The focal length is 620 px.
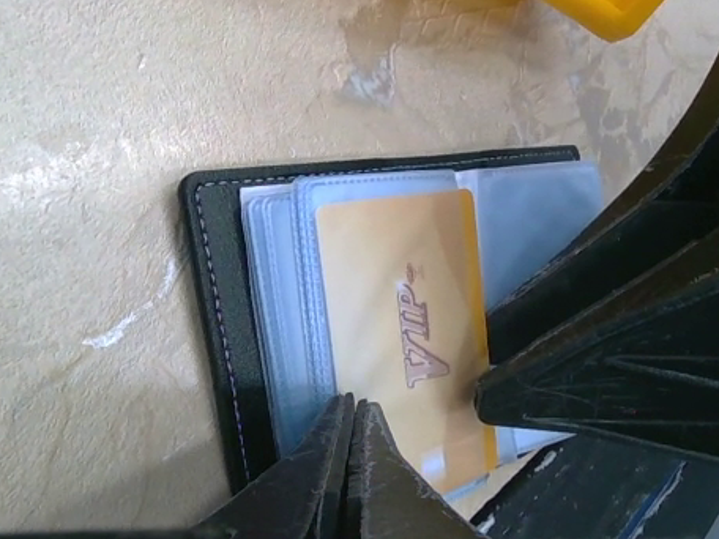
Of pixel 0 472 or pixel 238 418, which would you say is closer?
pixel 0 472

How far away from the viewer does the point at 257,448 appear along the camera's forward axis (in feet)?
0.47

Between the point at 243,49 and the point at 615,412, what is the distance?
0.13 m

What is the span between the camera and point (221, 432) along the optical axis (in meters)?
0.14

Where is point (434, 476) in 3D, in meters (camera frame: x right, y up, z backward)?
(0.021, -0.058, -0.166)

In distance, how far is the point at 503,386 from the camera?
0.510 feet

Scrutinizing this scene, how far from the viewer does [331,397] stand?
144mm

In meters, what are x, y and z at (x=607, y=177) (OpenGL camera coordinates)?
(0.106, 0.039, -0.261)

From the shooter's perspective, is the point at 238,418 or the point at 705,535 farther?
the point at 705,535

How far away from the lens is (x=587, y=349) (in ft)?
0.48

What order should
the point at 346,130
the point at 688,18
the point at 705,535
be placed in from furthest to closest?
1. the point at 688,18
2. the point at 705,535
3. the point at 346,130

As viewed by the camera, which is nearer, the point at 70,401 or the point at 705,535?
the point at 70,401

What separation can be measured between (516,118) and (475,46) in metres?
0.03

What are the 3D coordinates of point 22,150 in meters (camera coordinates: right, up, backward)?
(-0.064, 0.022, -0.120)

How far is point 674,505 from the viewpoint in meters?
0.28

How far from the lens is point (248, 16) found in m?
0.15

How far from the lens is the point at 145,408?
131 millimetres

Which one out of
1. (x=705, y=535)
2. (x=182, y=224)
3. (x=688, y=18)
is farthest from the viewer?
(x=688, y=18)

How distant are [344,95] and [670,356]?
10.8cm

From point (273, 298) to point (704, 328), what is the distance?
0.333 ft

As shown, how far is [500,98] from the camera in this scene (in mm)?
215

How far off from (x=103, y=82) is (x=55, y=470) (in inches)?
3.08

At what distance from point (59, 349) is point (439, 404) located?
0.312 feet
